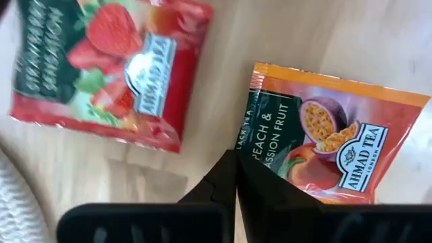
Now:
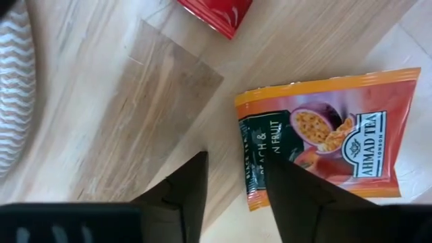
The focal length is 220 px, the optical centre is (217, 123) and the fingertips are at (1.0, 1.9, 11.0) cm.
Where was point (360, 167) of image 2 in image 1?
[347, 177]
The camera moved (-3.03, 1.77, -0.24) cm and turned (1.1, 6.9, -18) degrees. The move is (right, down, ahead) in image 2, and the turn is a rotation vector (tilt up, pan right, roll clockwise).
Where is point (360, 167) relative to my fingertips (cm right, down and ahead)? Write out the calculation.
In image 1: (347, 177)
Lens distortion: small
Corrected for the turn = (347, 177) rotated by (-1.1, -6.9, 18) degrees = (293, 210)
Disparity in x = 293 - 360 = -67 px
Pixels from centre = 293 - 217 = 76 px
Depth = (focal length × move right - pixels from centre × move ahead) / disparity = (220 × (-3.03) - 76 × (-0.24)) / (-67) = (-666.6 - (-18.24)) / (-67) = -648.36 / (-67) = 9.7 cm
Right of the camera = (x - centre x) × depth / focal length = (360 - 217) × 9.7 / 220 = 6.3 cm
Down from the camera = (y - centre y) × depth / focal length = (167 - 123) × 9.7 / 220 = 1.9 cm
Offset = (right, down, depth) - fingertips = (6.3, 1.9, 9.7) - (1.0, 1.9, 11.0) = (5.3, 0.0, -1.3) cm
Would closing now pinch that exact spot? no
